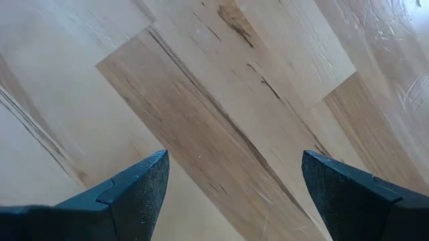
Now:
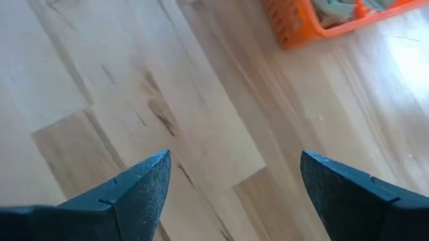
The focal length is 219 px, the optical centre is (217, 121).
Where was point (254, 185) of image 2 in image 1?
[345, 94]
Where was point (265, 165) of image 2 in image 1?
[356, 69]
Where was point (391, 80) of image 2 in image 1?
out of view
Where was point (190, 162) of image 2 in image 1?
[274, 76]
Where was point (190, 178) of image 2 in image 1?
[277, 94]
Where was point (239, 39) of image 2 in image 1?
out of view
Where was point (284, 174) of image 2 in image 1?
[376, 77]
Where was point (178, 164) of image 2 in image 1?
[262, 79]
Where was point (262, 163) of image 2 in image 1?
[352, 68]
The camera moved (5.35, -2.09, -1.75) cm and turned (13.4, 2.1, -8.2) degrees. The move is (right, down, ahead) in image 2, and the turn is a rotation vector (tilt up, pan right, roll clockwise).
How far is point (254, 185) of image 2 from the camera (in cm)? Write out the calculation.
Same point in image 1: (345, 94)
Lens distortion: small
Without the rotation = (345, 94) rotated by (-13.4, -2.1, 8.2) degrees = (334, 163)
Disparity in x = 334 - 254 = 80 px
Pixels from centre = 334 - 217 = 117 px
Depth = (focal length × move right - pixels from centre × move ahead) / disparity = (219 × 5.35 - 117 × (-1.75)) / 80 = (1171.65 - (-204.75)) / 80 = 1376.4 / 80 = 17.2 cm
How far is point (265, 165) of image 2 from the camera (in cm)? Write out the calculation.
Same point in image 1: (356, 69)
Lens distortion: small
Without the rotation = (356, 69) rotated by (-13.4, -2.1, 8.2) degrees = (345, 140)
Disparity in x = 345 - 265 = 80 px
Pixels from centre = 345 - 217 = 128 px
Depth = (focal length × move right - pixels from centre × move ahead) / disparity = (219 × 5.35 - 128 × (-1.75)) / 80 = (1171.65 - (-224)) / 80 = 1395.65 / 80 = 17.4 cm
